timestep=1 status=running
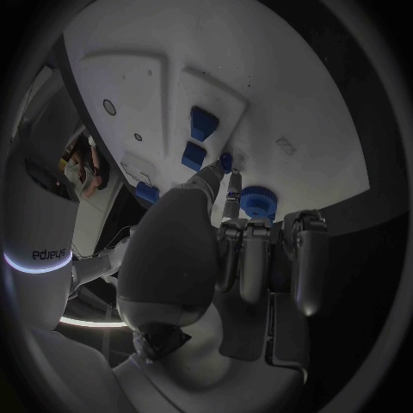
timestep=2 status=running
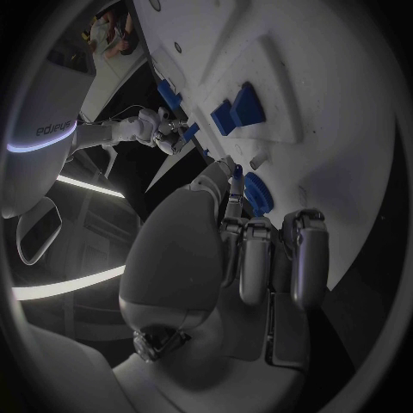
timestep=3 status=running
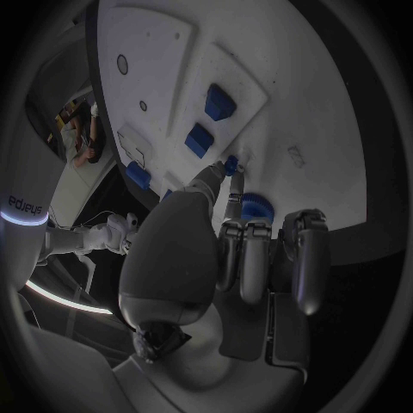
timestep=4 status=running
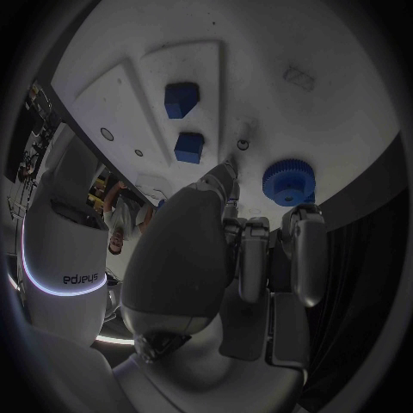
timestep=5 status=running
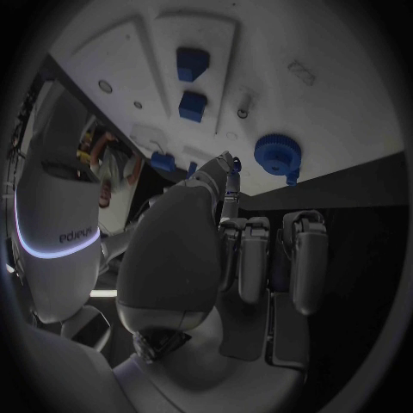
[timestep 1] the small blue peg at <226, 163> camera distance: 12.2cm
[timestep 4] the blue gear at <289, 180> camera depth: 9.8cm
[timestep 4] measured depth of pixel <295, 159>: 8.9cm
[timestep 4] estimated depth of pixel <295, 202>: 11.1cm
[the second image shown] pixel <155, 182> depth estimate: 131.9cm
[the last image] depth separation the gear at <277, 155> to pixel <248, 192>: 21.9cm
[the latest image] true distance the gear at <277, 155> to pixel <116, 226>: 180.8cm
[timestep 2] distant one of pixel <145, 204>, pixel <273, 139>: pixel <145, 204>
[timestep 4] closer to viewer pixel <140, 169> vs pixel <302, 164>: pixel <302, 164>
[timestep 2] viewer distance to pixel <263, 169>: 12.8cm
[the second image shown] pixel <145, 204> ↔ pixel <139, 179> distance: 26.9cm
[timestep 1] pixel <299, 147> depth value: 8.1cm
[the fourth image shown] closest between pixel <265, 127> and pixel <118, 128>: pixel <265, 127>
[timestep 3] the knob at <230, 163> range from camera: 11.6cm
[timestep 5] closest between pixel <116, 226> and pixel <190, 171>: pixel <190, 171>
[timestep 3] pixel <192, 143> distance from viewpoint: 10.2cm
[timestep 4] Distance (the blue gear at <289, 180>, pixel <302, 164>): 1.9cm
